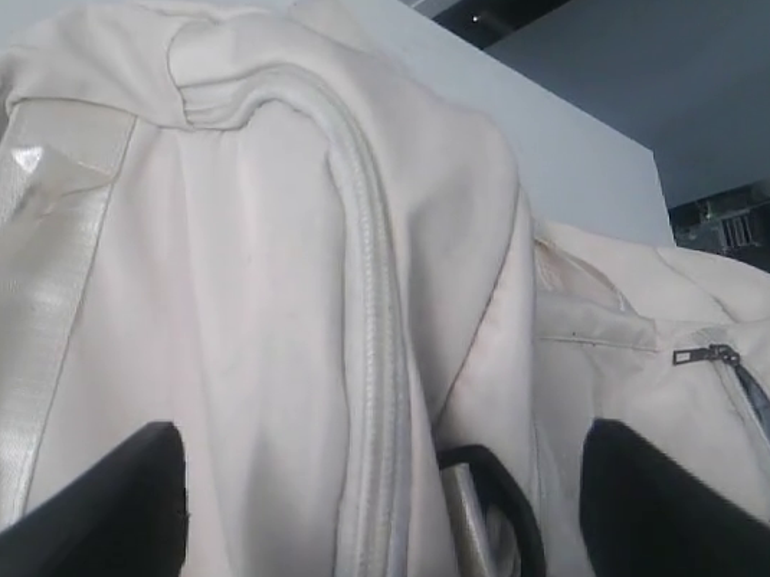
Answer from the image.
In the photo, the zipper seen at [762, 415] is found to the right of the gripper.
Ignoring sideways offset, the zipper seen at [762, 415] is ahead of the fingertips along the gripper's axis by 10in.
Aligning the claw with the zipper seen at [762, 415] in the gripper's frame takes 8in right and 5in down.
